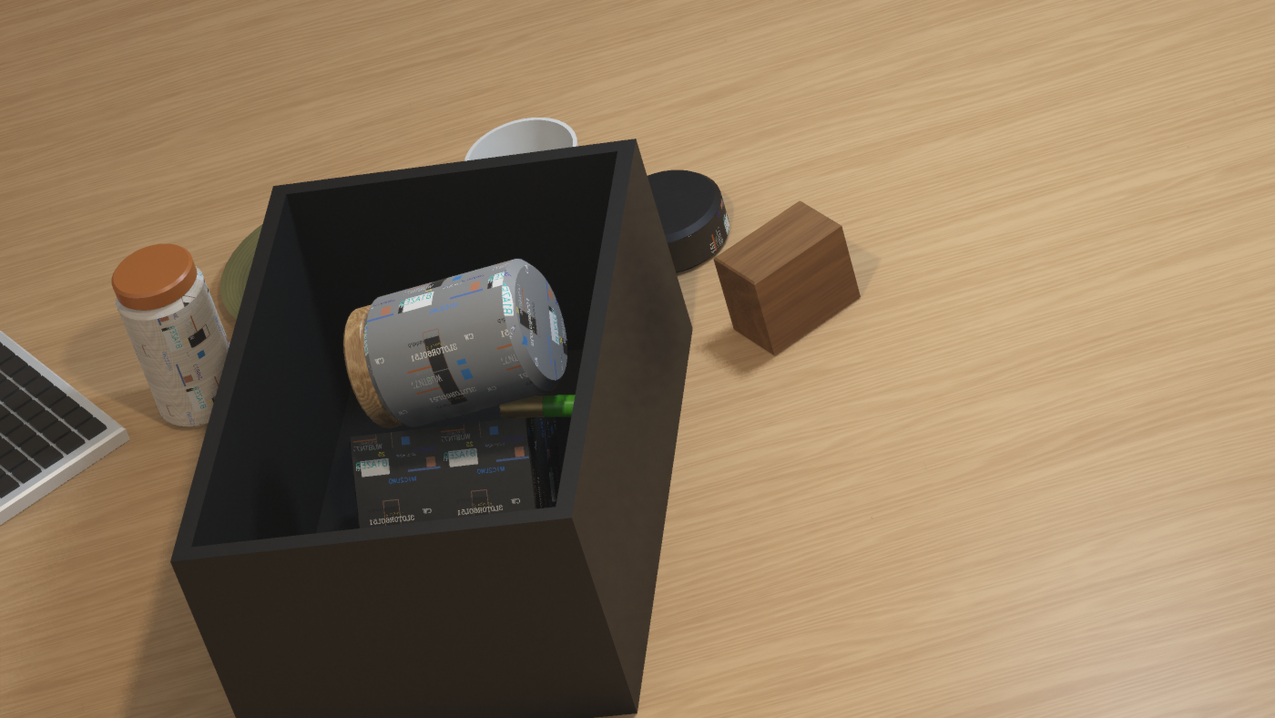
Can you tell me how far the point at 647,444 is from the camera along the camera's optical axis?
108.05 inches

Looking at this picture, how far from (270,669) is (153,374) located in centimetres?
36.7

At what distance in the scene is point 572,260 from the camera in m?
2.88

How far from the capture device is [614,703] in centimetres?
263.0

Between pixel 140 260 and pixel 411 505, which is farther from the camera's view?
pixel 140 260

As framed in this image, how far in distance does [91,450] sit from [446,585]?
47.3cm

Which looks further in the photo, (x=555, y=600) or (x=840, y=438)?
(x=840, y=438)

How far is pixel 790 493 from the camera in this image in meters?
2.76

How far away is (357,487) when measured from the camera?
108.37 inches

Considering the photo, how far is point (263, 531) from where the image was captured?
273.5cm

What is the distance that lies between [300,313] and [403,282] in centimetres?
8.4

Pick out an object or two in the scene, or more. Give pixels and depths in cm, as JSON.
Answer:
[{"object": "jar", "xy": [172, 330], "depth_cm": 290.8}, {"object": "block", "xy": [787, 277], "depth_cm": 285.0}]

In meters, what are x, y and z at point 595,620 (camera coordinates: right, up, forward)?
(-0.026, -0.163, 2.584)

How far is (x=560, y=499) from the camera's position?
254.5cm

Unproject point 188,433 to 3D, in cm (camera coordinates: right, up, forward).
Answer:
(-32.1, -5.3, 296.7)

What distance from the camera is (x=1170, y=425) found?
2723 mm

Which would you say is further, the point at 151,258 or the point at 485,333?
the point at 151,258

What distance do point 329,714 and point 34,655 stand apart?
10.40 inches
